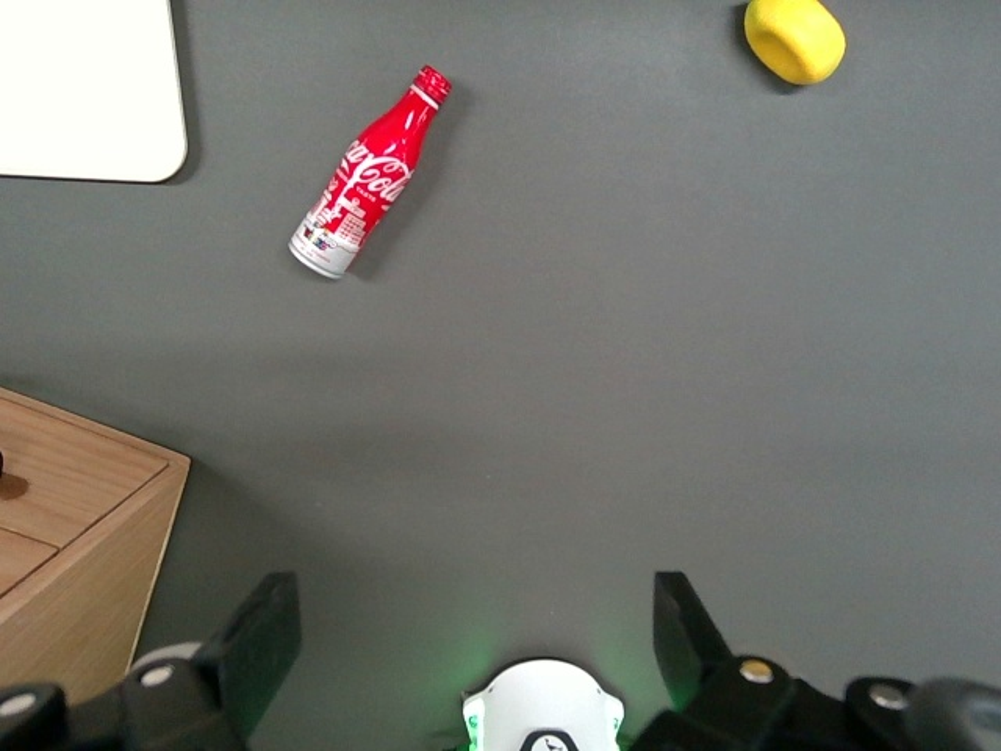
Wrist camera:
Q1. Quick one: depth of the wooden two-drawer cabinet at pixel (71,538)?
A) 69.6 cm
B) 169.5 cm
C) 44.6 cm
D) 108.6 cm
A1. C

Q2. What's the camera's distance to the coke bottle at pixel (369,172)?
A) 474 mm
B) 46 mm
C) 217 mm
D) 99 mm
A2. A

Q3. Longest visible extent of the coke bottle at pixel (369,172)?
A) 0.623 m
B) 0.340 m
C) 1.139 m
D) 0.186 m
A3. D

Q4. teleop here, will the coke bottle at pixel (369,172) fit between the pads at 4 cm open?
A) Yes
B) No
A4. B

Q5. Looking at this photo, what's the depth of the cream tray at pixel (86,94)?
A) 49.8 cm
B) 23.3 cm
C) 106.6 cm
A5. A

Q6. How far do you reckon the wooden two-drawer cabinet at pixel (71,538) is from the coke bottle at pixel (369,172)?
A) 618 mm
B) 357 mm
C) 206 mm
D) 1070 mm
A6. B

